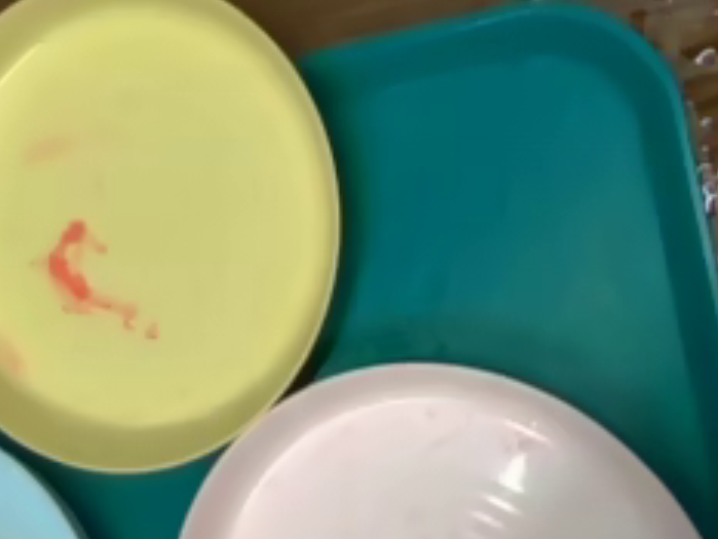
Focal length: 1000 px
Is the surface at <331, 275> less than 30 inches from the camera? Yes
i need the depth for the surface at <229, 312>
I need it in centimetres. 36.9 centimetres
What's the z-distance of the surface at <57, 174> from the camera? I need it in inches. 15.3 inches
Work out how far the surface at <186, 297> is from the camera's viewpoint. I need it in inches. 14.8 inches
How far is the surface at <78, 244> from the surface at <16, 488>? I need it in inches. 3.9 inches
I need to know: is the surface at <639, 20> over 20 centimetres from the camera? Yes
